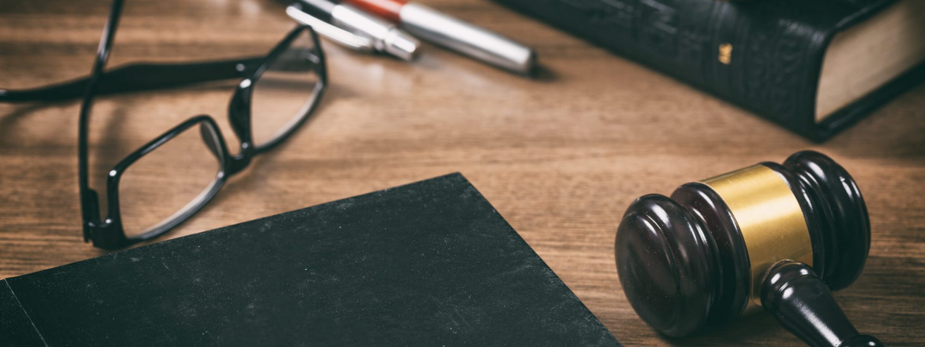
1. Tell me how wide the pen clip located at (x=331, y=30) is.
Maybe 0.5 cm.
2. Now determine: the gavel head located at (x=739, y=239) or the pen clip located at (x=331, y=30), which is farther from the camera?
The pen clip.
